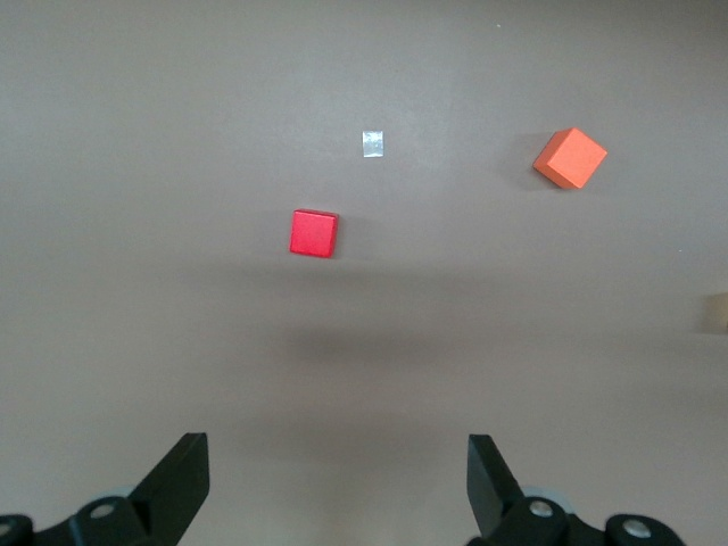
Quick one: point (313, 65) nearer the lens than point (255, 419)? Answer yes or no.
Yes

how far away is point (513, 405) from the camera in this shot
60.1 cm

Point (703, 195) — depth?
54.5 cm

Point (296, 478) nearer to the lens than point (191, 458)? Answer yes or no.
No

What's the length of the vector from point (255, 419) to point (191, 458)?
50.1 cm

